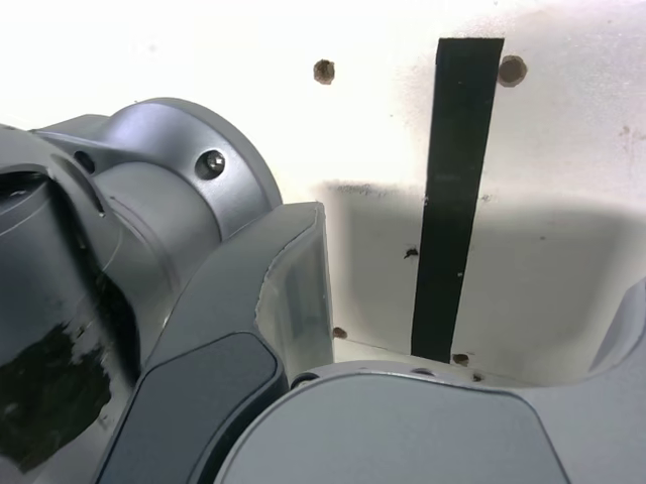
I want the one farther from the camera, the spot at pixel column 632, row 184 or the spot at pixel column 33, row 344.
The spot at pixel column 632, row 184
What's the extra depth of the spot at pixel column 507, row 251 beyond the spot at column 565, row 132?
29 millimetres
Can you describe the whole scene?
Grey, smooth-edged machine parts, likely belonging to a robot or its gripper, fill the left side and the bottom of the view. Behind them is a pale, worn surface with a dark straight strip and several small round holes or spots. A soft shadow falls across part of that surface.
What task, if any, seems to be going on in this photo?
No clear task is visible, as the gripper isn't holding anything.
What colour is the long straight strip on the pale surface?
Black or very dark green
